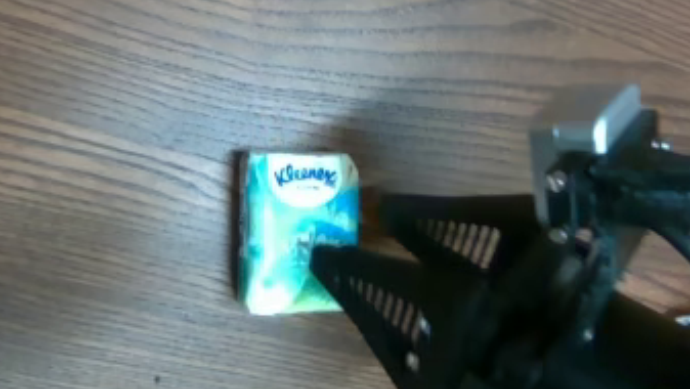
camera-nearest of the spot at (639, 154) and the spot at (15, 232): the spot at (639, 154)
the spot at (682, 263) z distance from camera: 42.9 cm
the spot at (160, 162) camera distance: 31.0 cm
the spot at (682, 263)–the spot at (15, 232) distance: 38.0 cm
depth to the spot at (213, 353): 32.6 cm
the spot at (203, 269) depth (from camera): 32.1 cm
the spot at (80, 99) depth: 29.5 cm
